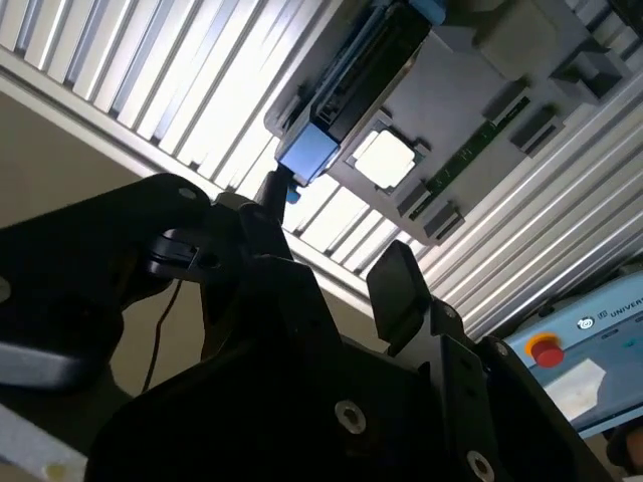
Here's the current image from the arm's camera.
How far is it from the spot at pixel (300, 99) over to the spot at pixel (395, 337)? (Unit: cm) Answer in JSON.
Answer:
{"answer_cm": 24.2}
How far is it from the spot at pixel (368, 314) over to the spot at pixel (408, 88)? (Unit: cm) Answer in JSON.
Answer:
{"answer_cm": 25.0}
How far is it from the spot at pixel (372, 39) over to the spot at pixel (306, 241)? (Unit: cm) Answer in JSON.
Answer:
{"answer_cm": 24.9}
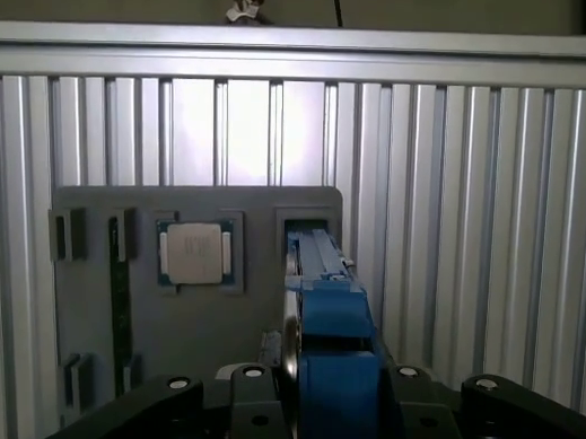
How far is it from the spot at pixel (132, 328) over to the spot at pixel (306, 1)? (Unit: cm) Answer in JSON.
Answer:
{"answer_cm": 96.8}
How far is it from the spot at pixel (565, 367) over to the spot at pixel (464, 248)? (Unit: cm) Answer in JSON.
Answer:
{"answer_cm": 12.5}
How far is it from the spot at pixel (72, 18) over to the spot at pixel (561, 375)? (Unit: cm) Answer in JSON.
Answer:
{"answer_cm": 119.5}
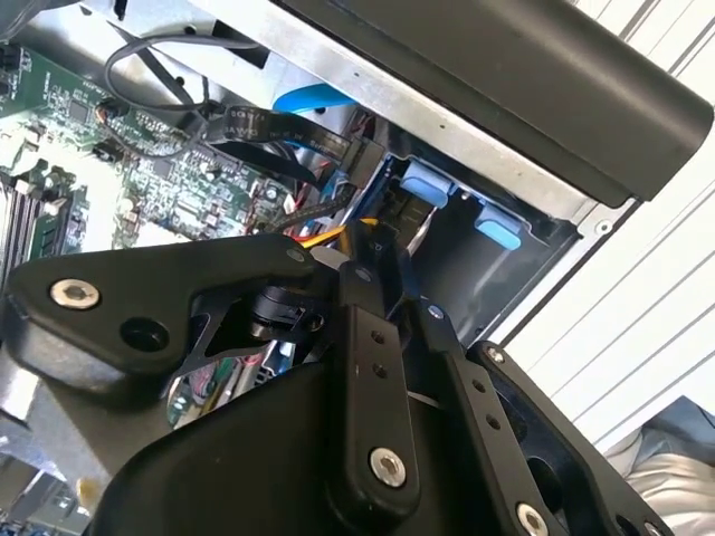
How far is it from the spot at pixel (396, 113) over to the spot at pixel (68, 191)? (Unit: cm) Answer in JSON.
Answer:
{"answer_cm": 28.2}
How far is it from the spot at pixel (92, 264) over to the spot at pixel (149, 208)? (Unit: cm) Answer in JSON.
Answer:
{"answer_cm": 26.1}
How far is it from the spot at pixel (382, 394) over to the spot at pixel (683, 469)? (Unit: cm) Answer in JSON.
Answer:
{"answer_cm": 89.2}
